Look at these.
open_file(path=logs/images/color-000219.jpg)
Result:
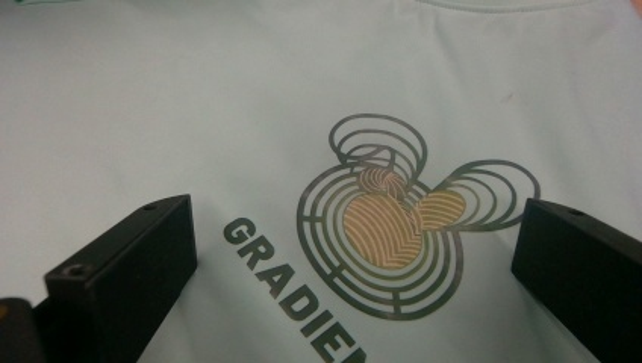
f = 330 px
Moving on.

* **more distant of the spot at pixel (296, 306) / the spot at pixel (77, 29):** The spot at pixel (77, 29)
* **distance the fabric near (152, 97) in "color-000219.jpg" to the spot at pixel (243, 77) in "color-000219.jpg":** 35 millimeters
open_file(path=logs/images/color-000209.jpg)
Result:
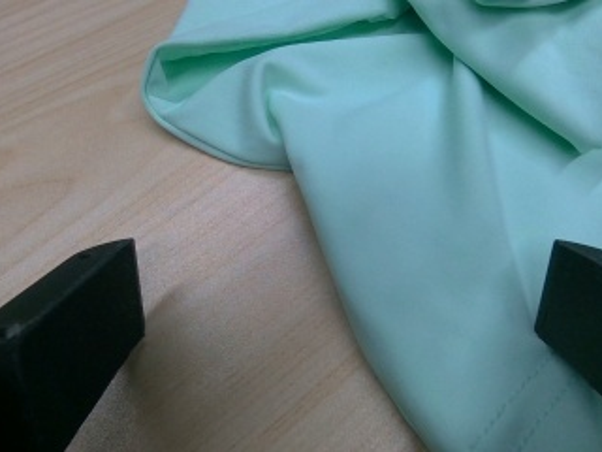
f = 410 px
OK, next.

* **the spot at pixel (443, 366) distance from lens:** 92 millimeters
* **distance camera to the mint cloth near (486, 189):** 113 millimeters
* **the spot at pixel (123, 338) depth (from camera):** 74 millimeters
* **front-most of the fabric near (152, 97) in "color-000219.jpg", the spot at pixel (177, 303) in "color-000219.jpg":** The spot at pixel (177, 303) in "color-000219.jpg"
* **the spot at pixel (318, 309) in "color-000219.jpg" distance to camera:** 89 millimeters
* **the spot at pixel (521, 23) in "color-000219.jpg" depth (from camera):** 145 millimeters
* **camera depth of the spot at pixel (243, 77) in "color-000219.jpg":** 129 millimeters
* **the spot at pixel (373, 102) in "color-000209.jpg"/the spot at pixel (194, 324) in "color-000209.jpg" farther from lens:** The spot at pixel (373, 102) in "color-000209.jpg"
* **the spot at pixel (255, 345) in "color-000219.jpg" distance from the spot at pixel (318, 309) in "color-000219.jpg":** 19 millimeters
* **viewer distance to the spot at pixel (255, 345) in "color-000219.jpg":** 85 millimeters
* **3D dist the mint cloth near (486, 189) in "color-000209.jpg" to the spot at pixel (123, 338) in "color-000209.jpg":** 97 millimeters
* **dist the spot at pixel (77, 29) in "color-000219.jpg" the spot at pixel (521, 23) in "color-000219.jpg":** 196 millimeters
